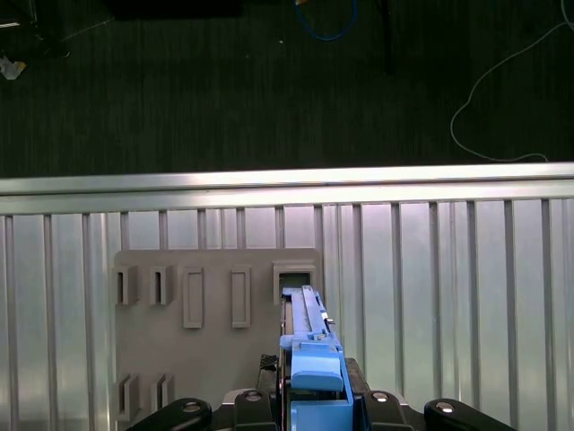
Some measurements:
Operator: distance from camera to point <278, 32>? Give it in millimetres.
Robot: 1177
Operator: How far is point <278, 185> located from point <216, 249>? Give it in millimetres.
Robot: 89
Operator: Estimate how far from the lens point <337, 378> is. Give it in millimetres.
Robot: 113
